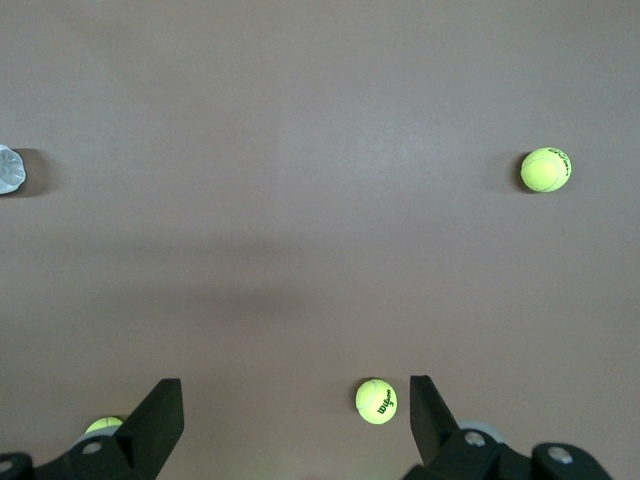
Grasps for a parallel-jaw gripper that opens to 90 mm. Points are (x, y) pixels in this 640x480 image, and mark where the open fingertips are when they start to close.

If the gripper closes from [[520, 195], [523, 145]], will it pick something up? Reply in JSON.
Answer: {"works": false, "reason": "slips"}

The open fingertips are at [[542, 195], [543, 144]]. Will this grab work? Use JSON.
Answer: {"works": true}

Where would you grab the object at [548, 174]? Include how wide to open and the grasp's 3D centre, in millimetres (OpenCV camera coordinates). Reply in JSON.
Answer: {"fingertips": [[541, 197], [542, 142]], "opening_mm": 84, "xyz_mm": [339, -110, 592]}

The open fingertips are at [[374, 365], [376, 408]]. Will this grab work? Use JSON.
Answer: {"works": false, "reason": "finger_hits_object"}

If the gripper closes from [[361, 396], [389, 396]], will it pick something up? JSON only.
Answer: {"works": false, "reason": "too_narrow"}

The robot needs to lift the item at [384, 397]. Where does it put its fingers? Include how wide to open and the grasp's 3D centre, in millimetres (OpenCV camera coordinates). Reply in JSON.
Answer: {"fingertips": [[350, 403], [400, 392]], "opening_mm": 85, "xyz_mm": [89, 263, 647]}

